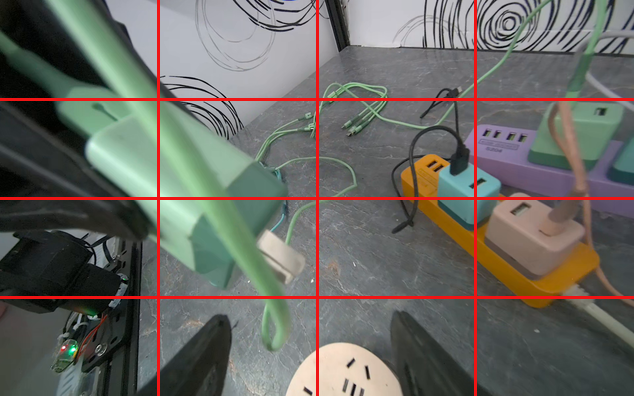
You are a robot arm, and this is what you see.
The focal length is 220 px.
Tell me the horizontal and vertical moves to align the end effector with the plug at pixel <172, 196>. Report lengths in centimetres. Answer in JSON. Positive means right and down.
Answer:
{"right_cm": -3.1, "down_cm": -6.4}
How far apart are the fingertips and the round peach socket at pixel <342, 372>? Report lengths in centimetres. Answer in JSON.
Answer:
{"value_cm": 11.8}
